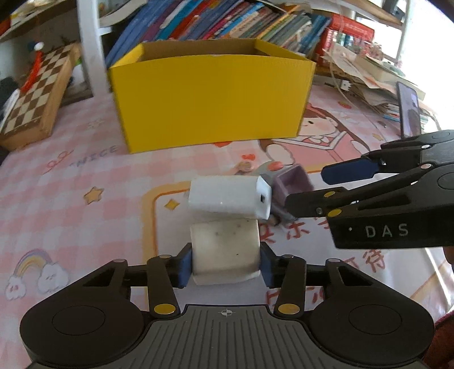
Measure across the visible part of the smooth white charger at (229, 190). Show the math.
Real size ~ 2.8 cm
Opposite edges: (229, 216), (230, 175)
Size in pixels = sqrt((230 - 229)**2 + (216 - 175)**2) = 41 px
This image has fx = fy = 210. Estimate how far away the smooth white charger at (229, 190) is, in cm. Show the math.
Depth = focal length * real size / size in pixels = 210 * 2.8 / 41 = 14.3 cm
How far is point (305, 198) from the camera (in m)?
0.129
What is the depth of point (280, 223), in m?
0.194
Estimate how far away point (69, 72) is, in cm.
32.4
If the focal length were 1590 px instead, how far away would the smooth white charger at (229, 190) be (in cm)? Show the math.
Depth = focal length * real size / size in pixels = 1590 * 2.8 / 41 = 108.6 cm
